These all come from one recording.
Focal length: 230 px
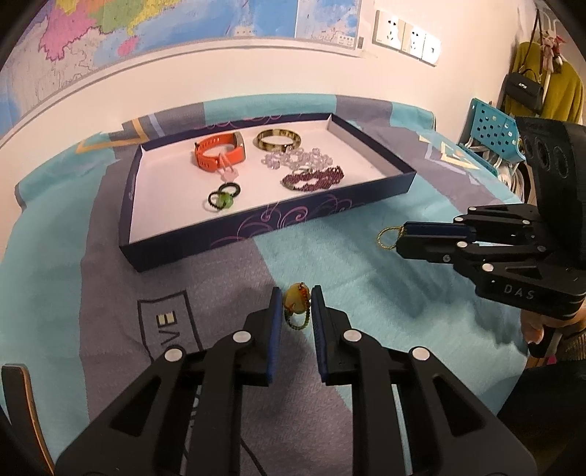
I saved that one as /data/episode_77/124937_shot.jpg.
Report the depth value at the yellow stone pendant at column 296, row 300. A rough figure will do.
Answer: approx. 5 inches
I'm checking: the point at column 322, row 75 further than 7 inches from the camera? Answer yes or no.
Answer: yes
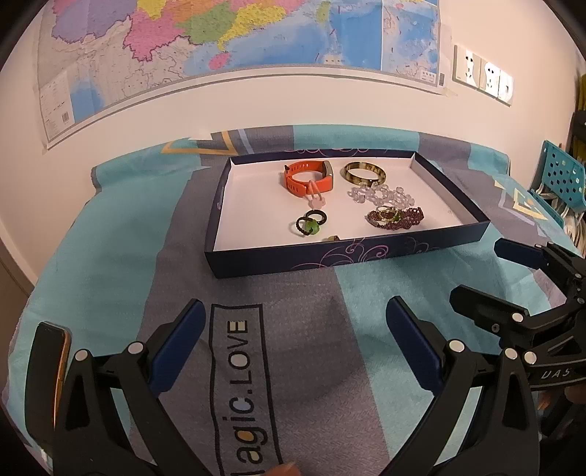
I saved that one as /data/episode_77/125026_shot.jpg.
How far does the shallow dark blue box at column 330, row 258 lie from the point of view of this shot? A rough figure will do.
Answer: approx. 7 inches
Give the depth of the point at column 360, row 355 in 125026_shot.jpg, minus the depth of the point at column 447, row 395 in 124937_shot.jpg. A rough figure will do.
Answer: 3 inches
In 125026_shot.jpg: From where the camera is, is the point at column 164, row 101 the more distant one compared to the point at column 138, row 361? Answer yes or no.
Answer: yes
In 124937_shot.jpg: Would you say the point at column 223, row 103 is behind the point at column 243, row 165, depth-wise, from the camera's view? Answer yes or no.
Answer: yes
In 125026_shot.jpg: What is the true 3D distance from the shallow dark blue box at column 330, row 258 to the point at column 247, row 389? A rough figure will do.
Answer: approx. 5 inches
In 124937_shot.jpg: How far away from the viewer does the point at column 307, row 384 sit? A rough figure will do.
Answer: approx. 4 inches
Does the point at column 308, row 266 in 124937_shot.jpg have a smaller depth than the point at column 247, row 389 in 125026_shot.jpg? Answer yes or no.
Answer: no
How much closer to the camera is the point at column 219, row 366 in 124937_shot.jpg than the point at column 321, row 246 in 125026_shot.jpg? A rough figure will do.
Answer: 4 inches
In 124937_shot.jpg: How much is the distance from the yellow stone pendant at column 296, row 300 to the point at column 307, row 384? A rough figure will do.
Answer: approx. 2 inches
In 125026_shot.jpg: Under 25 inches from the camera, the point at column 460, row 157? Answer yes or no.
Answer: yes
